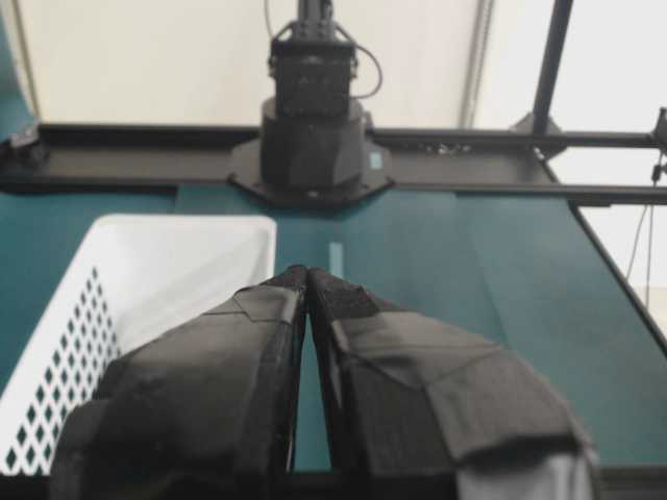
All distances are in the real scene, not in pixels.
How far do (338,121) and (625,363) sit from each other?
1.347 feet

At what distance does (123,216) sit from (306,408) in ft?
0.701

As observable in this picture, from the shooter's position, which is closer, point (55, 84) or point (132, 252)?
point (132, 252)

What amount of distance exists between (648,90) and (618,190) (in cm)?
82.5

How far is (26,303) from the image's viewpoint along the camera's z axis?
2.083ft

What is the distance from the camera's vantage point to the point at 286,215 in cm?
78.9

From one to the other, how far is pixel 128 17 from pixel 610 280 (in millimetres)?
1192

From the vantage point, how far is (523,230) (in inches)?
30.30

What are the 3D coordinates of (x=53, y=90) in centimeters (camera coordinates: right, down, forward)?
(-63.4, -36.8, 156.3)

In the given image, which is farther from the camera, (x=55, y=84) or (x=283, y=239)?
(x=55, y=84)

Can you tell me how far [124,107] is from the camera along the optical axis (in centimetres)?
158.1

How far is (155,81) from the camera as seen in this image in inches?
60.71

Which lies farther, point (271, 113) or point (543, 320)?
point (271, 113)

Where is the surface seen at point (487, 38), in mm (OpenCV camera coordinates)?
(368, -461, 1469)

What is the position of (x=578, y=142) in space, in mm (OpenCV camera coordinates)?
(370, -149, 952)

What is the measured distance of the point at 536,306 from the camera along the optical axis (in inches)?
25.24

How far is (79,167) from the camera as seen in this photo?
90.3cm

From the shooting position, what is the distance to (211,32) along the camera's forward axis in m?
1.468

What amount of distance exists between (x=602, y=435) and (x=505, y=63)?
1170 mm

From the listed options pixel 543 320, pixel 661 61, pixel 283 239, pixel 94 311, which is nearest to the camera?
pixel 94 311

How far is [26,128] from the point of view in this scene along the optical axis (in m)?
0.936

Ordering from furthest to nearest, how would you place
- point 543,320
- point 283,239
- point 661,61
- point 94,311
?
point 661,61, point 283,239, point 543,320, point 94,311

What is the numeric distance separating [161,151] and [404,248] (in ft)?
1.364
